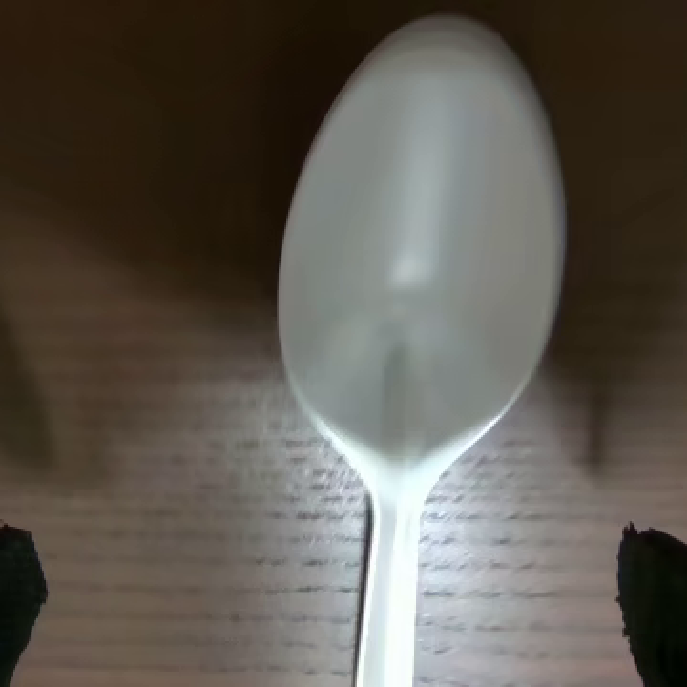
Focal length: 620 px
How far does the hand need to go straight ahead to be even with the white plastic utensil seen at column 420, row 270?

0.7 centimetres or so.

Identify whether the end effector should move up or down in the wrist image to point at the white plastic utensil seen at column 420, row 270.

Up, toward the white plastic utensil seen at column 420, row 270.

what's the side-to-side gap from the fingers to the white plastic utensil seen at column 420, row 270

From here, 1.4 centimetres right.

